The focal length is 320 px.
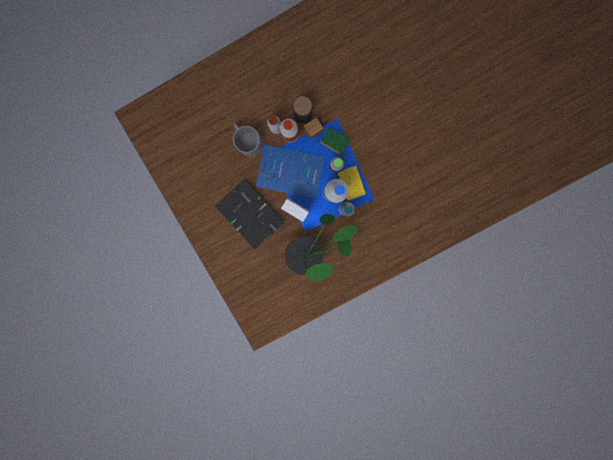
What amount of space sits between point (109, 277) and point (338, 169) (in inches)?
71.95

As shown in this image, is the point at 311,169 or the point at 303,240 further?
the point at 311,169

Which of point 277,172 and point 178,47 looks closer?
point 277,172

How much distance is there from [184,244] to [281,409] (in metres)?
1.304

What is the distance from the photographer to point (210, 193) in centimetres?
123.8

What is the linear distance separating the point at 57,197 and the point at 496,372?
3.144 m

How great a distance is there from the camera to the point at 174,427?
89.00 inches

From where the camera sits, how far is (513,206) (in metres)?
1.233

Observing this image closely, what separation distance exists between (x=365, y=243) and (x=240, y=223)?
0.482 metres

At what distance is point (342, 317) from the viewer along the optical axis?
7.134 feet

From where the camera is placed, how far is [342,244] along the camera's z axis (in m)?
1.078

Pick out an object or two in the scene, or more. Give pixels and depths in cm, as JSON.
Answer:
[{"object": "jar", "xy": [303, 110], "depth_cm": 109.1}, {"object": "sponge", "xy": [352, 182], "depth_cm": 120.1}, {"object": "box", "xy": [295, 209], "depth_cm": 106.7}]

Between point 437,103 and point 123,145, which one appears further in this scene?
point 123,145

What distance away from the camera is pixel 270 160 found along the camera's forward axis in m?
1.212

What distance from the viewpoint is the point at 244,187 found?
120.5cm

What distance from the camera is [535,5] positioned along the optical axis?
1164 mm

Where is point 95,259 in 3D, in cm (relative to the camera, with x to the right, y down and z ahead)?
(-139.8, 19.5, 215.1)

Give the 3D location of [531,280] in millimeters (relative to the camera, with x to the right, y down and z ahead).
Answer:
(1482, 336, 2140)
